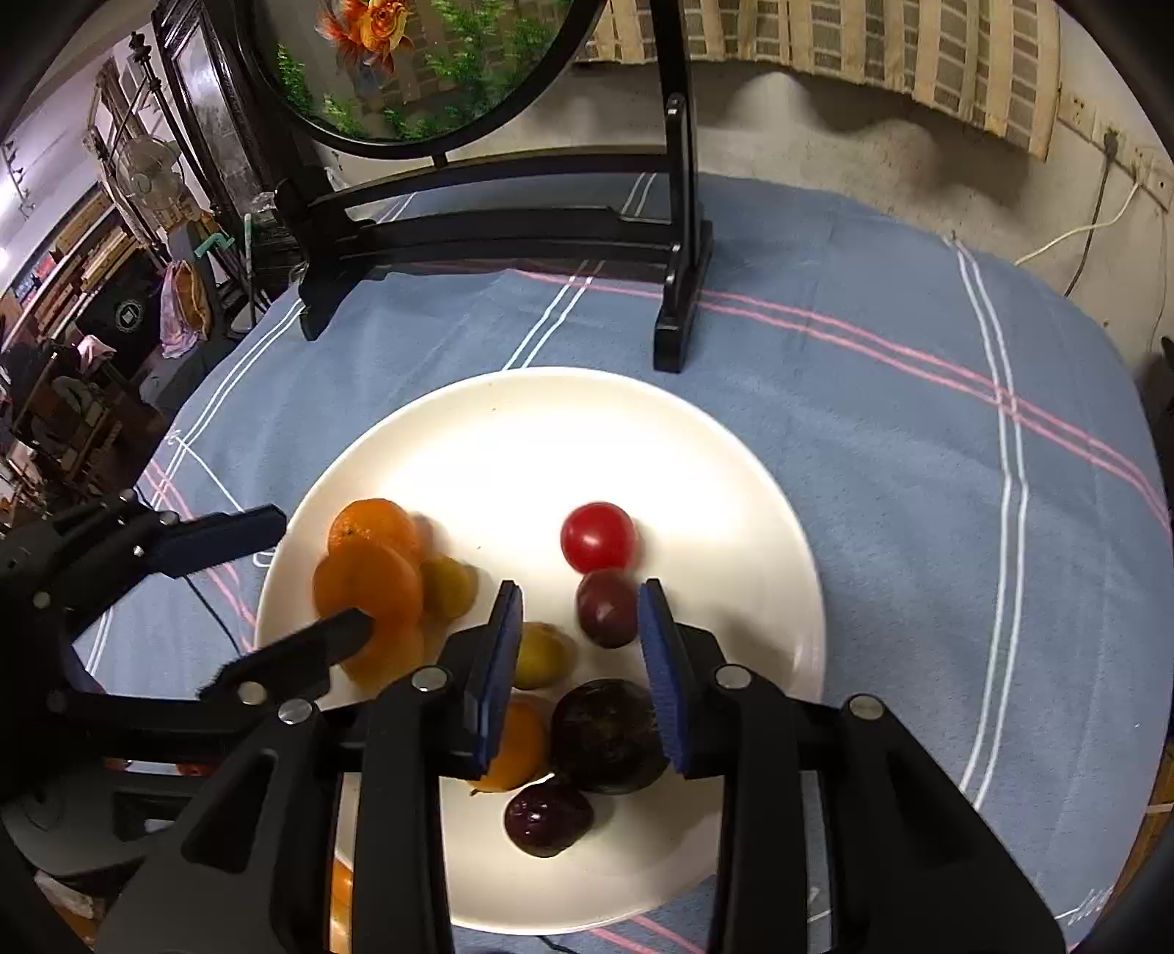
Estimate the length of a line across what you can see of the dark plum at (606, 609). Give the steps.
Physical span ~ 3.0 cm
Edges: (606, 570), (606, 649)
Apparent span = 649 - 570 = 79 px
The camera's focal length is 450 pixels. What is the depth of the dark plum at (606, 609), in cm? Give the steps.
Distance = focal length * physical span / apparent span = 450 * 3.0 / 79 = 17.1 cm
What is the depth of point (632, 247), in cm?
27.0
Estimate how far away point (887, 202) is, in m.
0.588
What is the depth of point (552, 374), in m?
0.221
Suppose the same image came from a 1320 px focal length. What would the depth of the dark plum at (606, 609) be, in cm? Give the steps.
Distance = focal length * physical span / apparent span = 1320 * 3.0 / 79 = 50.1 cm
